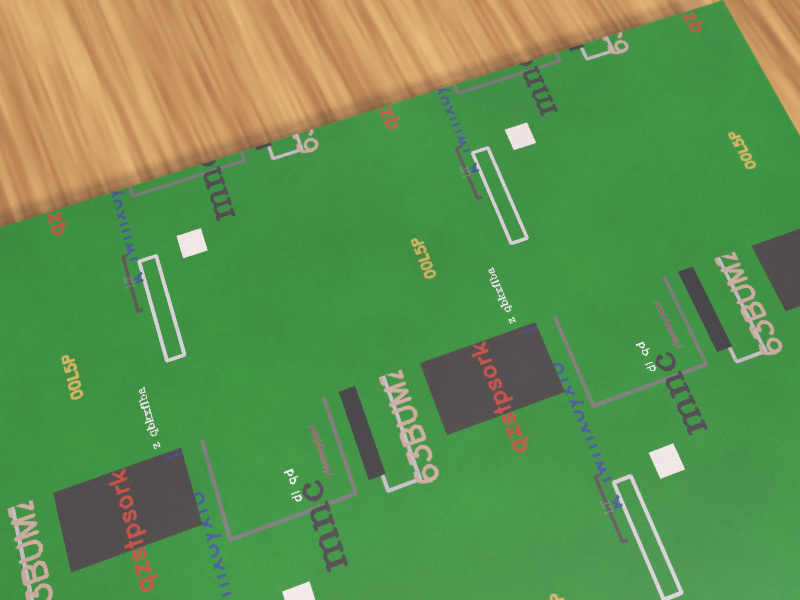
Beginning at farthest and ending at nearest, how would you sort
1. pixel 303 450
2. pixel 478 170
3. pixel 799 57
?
pixel 799 57
pixel 478 170
pixel 303 450

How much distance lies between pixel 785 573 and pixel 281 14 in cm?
20.3

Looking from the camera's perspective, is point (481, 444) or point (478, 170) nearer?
point (481, 444)

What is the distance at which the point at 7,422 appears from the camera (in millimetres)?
184

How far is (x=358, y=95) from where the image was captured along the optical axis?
225 millimetres

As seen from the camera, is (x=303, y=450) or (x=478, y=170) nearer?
(x=303, y=450)

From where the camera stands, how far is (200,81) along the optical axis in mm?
226

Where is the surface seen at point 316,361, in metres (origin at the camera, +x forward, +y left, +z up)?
(0.188, 0.021, -0.015)

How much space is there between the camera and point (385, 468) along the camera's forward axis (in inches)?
7.13

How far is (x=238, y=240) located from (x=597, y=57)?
4.38 inches

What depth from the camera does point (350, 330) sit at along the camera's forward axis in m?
0.191

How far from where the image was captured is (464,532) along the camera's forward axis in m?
0.177

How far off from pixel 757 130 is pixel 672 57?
31 millimetres

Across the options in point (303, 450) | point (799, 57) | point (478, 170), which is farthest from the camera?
point (799, 57)

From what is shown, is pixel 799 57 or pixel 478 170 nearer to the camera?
pixel 478 170

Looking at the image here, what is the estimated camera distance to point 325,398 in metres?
0.186

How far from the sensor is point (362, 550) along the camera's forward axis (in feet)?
0.577

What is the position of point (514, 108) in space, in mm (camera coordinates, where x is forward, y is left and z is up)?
(209, -31, 52)

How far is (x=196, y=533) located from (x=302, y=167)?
0.095m

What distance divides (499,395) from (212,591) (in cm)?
8.0

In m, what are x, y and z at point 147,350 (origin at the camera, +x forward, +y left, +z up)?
(0.189, 0.062, -0.012)

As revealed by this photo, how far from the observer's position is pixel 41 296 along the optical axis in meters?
0.193

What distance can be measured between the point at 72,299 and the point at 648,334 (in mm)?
145
